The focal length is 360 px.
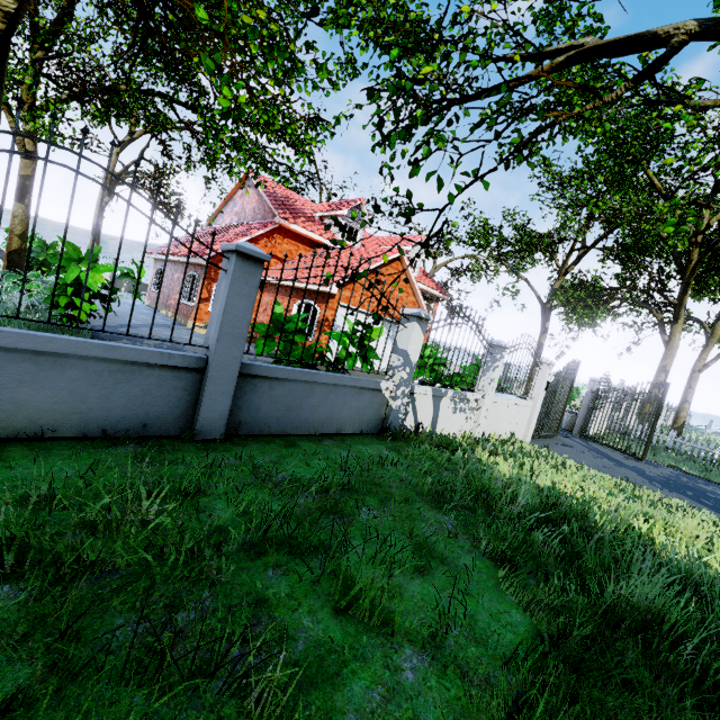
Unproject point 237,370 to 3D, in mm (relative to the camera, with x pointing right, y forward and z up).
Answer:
(-1453, 4285, -127)

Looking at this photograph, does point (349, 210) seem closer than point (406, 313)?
No

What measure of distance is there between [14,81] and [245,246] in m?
12.6

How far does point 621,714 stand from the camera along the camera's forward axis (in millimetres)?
1935

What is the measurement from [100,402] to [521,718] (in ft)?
13.2

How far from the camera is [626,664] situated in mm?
2273

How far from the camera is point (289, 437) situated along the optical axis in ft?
16.5

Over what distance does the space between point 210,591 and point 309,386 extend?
3.26m

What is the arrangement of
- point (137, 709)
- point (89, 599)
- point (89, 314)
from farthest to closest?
point (89, 314)
point (89, 599)
point (137, 709)

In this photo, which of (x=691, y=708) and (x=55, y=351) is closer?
(x=691, y=708)

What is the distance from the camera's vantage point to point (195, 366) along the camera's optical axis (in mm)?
4047

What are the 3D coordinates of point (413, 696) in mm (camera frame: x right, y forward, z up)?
(266, 1790, -1675)

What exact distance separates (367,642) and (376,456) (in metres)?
3.05

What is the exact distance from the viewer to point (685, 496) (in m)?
9.27

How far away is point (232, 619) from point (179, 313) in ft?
63.0

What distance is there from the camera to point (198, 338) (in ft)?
48.3

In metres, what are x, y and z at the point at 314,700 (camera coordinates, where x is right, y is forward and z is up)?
(-0.21, 1.65, -1.56)

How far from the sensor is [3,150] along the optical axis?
9.09 ft

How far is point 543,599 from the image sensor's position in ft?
9.03

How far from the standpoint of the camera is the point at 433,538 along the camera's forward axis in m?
3.35

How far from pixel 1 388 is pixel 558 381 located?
44.2 feet

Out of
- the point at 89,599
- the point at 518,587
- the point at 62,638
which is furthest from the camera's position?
the point at 518,587

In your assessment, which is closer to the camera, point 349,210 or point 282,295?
point 282,295
